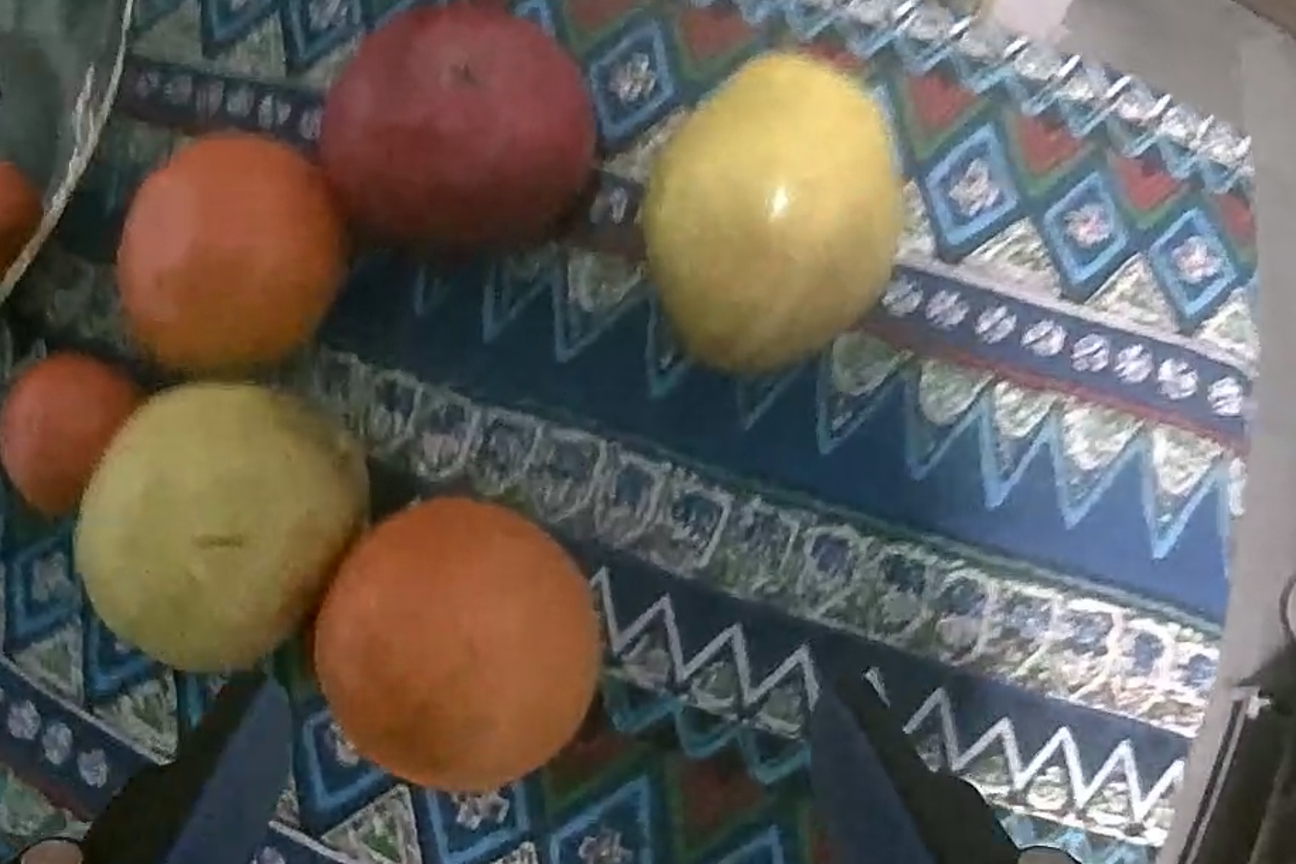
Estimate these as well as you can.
(1) Ignoring horizontal offset, is the big orange @ 454,649 down or up from the yellow-green fruit @ 768,221 in the frame?
Solution: down
(2) Determine if the big orange @ 454,649 sits right or left of the yellow-green fruit @ 768,221 in the picture.
Solution: left
(3) Is the big orange @ 454,649 too wide for the jaws at an opening of 0.98 inches?
Solution: Yes.
